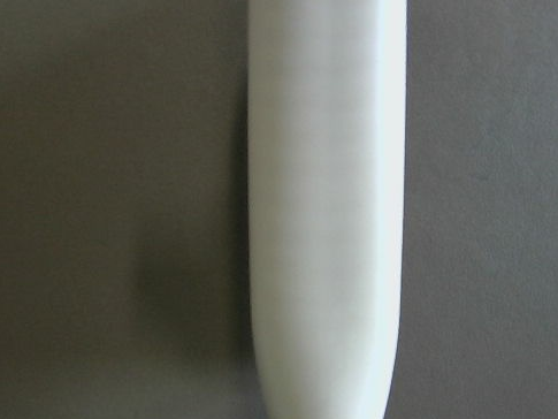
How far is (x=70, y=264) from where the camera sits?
19.8cm

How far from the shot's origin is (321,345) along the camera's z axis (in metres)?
0.107

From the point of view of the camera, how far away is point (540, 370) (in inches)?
7.80

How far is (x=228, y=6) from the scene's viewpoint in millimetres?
196

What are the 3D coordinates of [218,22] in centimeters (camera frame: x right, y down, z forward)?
(-2.2, -6.8, 19.6)

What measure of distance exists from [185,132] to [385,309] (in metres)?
0.113

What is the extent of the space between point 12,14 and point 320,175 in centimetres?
15.2

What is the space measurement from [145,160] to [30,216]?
48mm

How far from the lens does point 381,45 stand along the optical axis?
114 mm

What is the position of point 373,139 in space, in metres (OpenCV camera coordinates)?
(0.020, -0.015, 0.112)

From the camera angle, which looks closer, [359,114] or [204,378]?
[359,114]

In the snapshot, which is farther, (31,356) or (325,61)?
(31,356)

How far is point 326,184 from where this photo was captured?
0.109 m

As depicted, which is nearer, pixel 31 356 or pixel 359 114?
pixel 359 114

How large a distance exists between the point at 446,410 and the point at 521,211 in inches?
3.13

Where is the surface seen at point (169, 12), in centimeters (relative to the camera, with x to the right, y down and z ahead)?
(-4.0, -7.2, 19.6)

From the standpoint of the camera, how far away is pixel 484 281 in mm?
198

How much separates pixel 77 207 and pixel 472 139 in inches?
5.83

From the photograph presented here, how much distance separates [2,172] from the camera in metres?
0.198

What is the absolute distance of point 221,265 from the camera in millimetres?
198
